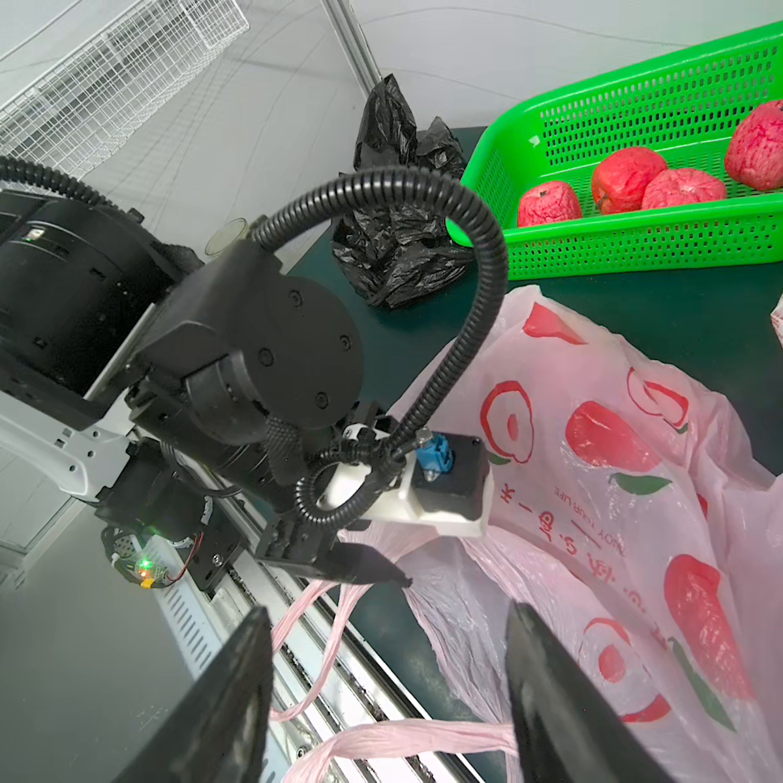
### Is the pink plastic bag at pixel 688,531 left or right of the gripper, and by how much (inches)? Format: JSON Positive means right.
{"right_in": 6.4}

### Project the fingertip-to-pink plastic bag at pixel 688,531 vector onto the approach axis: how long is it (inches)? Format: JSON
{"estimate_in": 4.2}

